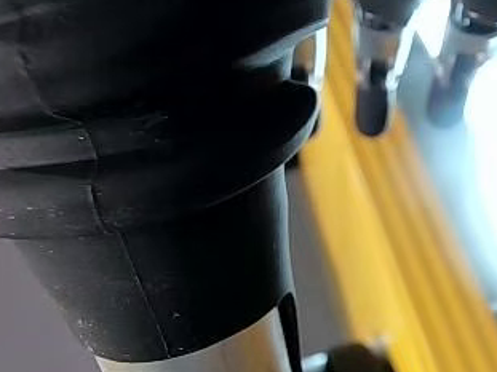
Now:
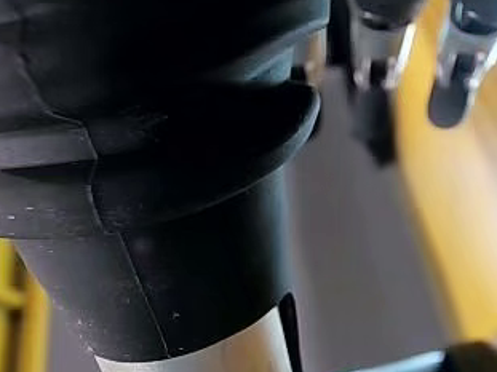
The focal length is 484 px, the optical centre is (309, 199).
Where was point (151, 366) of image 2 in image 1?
on the gripper
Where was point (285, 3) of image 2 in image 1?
on the gripper
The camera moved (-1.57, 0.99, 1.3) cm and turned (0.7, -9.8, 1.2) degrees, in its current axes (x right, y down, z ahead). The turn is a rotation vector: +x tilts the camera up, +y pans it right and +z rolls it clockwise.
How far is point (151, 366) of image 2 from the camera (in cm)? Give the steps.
Same point in image 1: it moves with the camera, so can't triangulate
Depth ≈ 7.6 cm
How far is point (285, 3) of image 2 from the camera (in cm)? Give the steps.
Same point in image 1: it moves with the camera, so can't triangulate
Depth ≈ 6.0 cm
